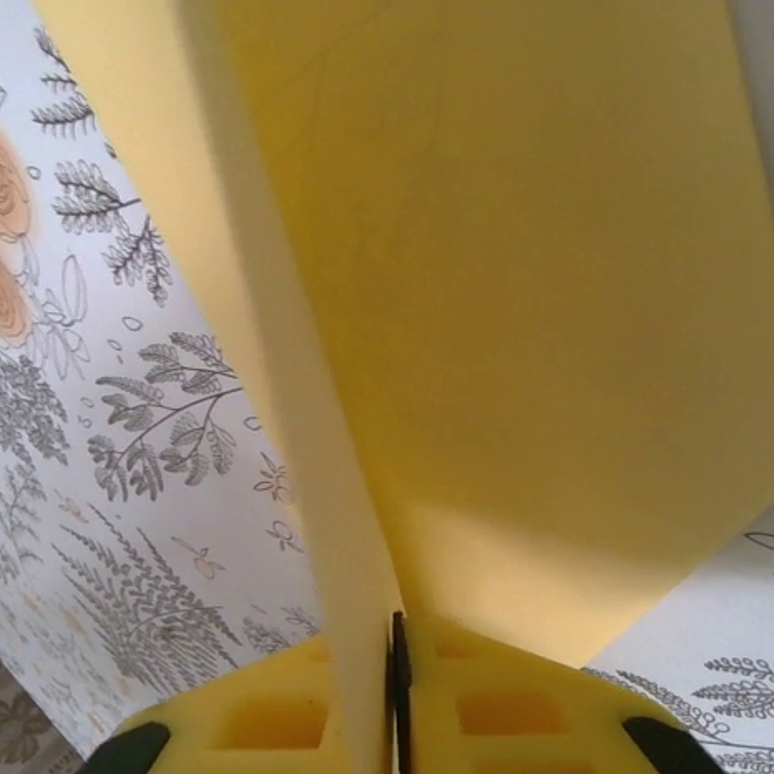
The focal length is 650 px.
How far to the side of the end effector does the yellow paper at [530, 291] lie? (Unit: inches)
right: 0.7in
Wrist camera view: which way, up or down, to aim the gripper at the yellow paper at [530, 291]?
up
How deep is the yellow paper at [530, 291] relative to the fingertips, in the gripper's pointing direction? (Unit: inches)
about 0.4in
